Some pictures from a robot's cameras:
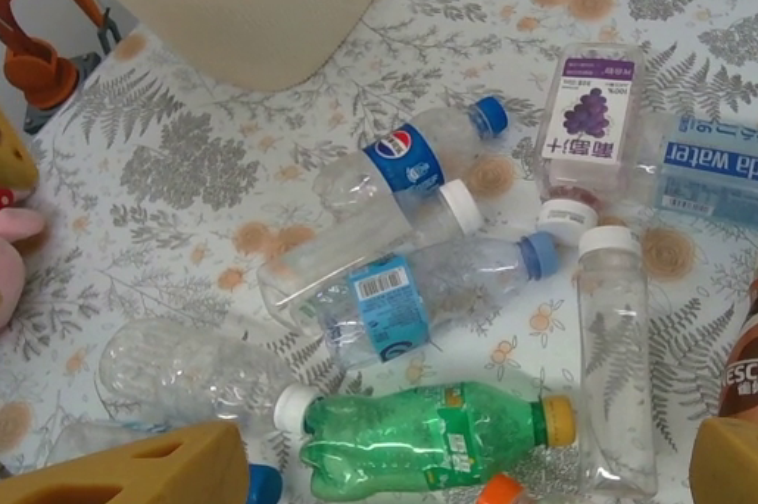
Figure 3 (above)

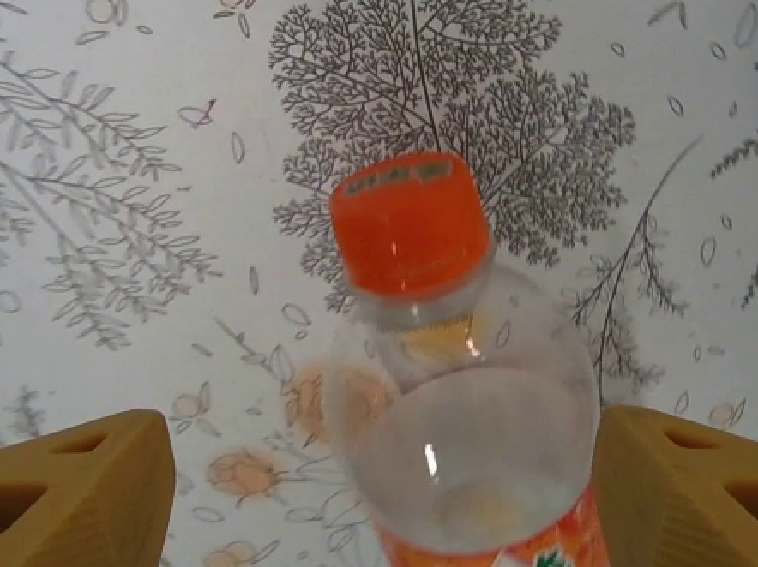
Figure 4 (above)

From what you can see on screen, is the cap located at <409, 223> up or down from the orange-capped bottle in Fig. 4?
up

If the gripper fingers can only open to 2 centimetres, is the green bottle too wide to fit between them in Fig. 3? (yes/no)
Yes

